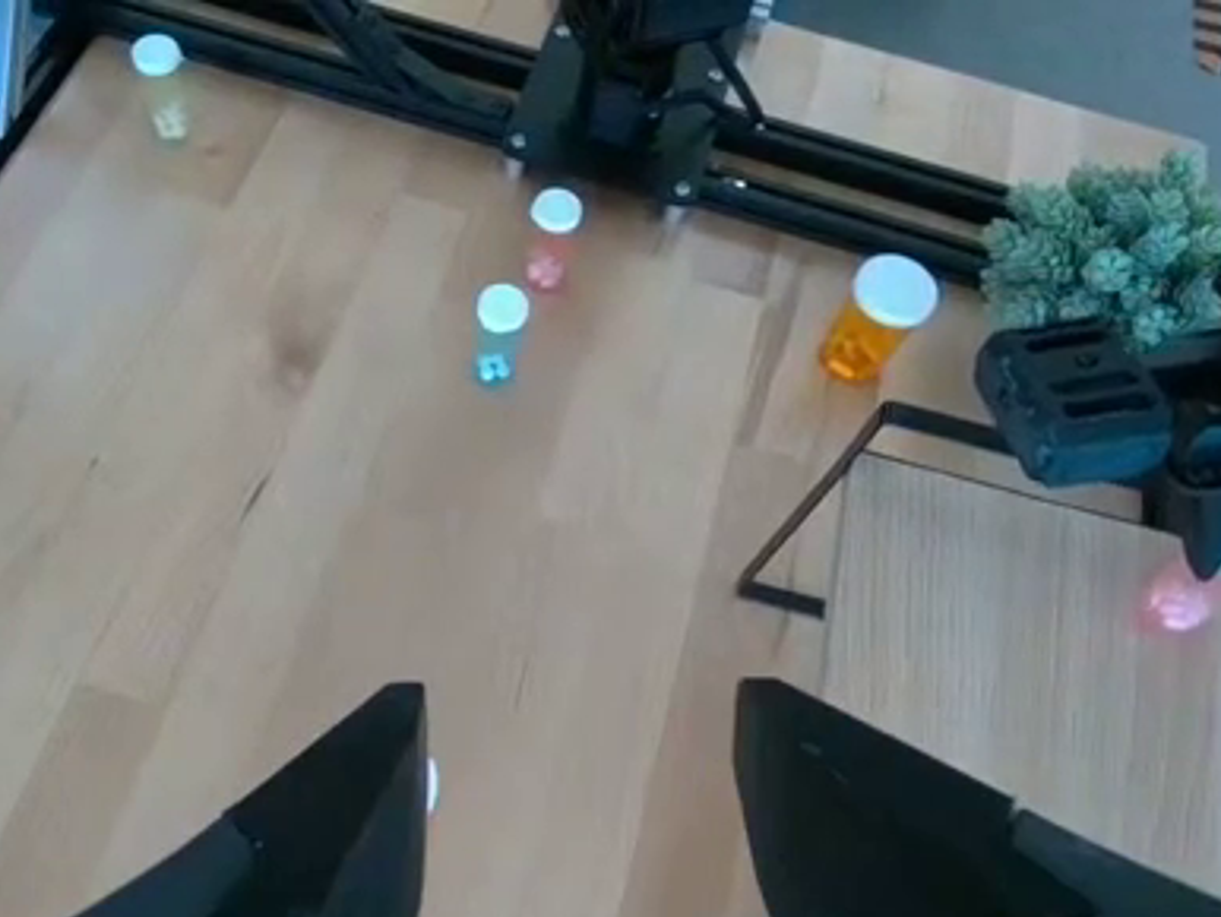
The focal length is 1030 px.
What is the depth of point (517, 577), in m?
0.541
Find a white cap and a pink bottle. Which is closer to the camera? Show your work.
White cap: pixel (893, 283), depth ≈ 56.1 cm
Pink bottle: pixel (1181, 599), depth ≈ 38.1 cm
Depths: 38.1 < 56.1
Answer: pink bottle
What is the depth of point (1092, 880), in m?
0.065
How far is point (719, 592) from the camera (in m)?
0.548
